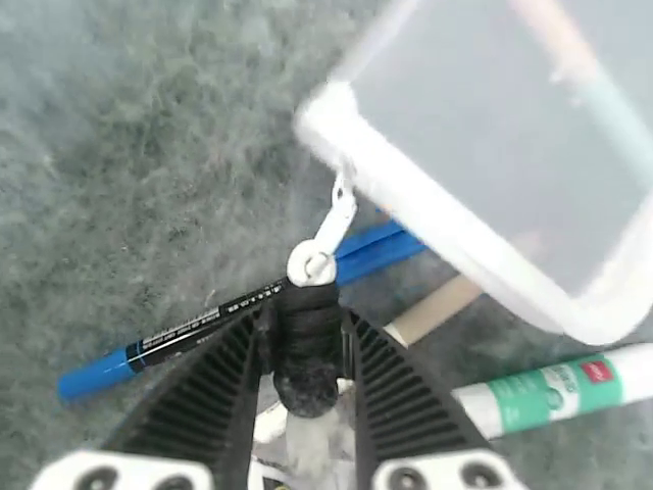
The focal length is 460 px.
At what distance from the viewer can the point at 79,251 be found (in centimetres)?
16.1

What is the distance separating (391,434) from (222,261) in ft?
0.325

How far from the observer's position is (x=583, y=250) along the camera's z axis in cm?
18.1

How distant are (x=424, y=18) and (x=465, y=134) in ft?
0.144

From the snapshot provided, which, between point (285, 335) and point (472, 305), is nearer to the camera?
point (285, 335)

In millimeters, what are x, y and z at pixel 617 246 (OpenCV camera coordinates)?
(112, 0, 183)

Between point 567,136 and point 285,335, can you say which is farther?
point 567,136

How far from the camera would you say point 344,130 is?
16.6cm

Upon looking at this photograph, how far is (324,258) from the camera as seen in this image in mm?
126

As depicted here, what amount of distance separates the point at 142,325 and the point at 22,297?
0.041 metres

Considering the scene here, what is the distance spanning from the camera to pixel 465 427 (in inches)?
3.39

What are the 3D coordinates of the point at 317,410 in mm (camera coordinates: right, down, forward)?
(-5, 44, 123)

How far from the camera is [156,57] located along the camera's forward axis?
0.518 feet

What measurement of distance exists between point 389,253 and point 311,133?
5.1 centimetres

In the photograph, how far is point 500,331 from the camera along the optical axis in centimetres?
18.0

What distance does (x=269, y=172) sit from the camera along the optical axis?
0.165m

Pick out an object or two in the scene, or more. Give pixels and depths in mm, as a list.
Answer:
- tan stick (434,311): 174 mm
